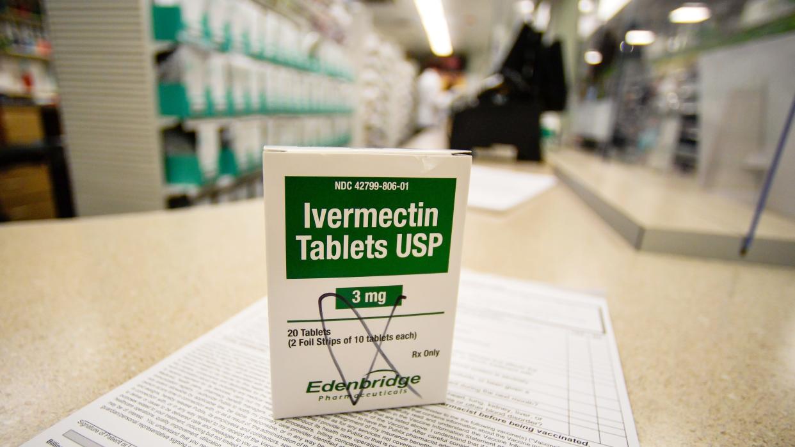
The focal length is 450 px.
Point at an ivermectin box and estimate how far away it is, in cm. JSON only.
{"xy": [362, 275], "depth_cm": 18.2}
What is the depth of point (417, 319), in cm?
19.0
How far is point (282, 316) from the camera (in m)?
0.18
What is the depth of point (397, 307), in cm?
18.7
